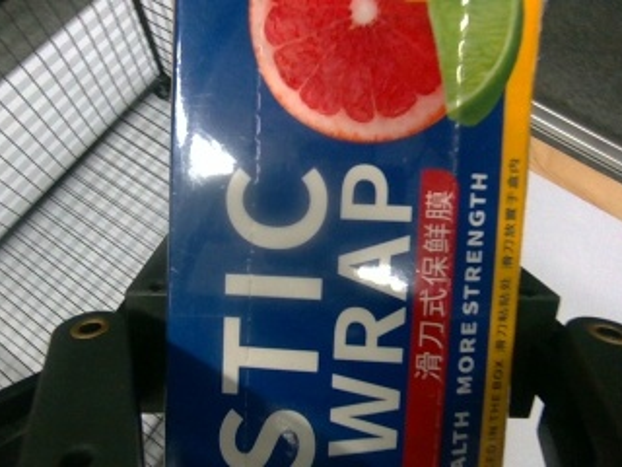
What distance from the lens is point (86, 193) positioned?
1.075 feet

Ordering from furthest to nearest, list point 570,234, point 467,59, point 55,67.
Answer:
point 570,234 > point 55,67 > point 467,59

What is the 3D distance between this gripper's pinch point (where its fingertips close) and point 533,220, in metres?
0.297

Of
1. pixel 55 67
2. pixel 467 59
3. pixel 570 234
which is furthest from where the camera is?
pixel 570 234

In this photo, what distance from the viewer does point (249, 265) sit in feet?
0.184

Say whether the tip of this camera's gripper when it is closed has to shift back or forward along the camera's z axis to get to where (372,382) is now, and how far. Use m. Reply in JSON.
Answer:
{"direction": "back", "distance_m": 0.055}

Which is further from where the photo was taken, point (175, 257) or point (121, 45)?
point (121, 45)

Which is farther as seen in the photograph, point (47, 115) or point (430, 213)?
point (47, 115)

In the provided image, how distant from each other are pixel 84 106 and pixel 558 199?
15.23 inches

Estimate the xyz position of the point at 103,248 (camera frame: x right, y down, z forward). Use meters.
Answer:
(-0.160, 0.011, 0.314)

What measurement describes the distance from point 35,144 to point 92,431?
12.67 inches

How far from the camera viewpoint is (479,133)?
0.182ft

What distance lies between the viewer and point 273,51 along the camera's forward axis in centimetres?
5.4

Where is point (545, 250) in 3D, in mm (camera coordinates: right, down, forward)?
(181, 13, 343)

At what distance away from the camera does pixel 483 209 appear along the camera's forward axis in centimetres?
5.6

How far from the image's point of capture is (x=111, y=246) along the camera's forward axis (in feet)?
1.034

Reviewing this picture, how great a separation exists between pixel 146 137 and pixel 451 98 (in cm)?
33.9

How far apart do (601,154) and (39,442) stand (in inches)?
18.58

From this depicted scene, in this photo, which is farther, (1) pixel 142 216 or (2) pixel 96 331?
(1) pixel 142 216

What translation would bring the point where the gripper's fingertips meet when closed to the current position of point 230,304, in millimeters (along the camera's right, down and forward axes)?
(-11, 3, -56)

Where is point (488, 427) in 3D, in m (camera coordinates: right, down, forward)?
(0.024, 0.026, 0.059)

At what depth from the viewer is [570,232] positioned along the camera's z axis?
1.148 ft

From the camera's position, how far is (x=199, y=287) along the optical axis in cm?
5.6

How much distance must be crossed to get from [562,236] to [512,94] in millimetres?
340

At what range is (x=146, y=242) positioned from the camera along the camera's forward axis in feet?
1.043

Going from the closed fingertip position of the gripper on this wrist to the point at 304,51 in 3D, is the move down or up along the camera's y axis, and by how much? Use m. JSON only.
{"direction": "up", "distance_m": 0.030}

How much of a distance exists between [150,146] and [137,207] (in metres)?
0.055
